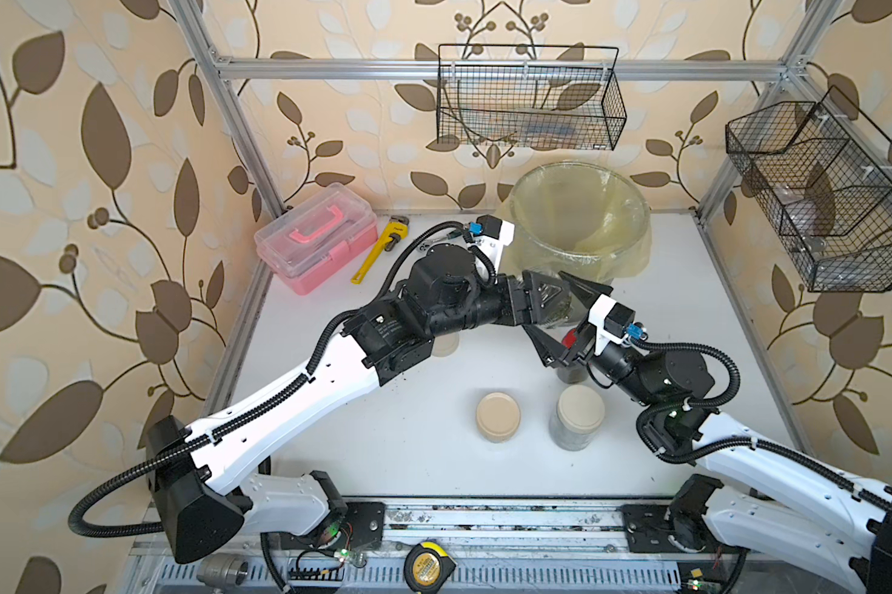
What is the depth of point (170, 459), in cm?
39.4
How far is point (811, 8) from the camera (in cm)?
84.7
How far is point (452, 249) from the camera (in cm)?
51.7
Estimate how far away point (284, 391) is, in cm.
44.4
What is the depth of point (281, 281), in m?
1.076
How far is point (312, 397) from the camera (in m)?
0.446
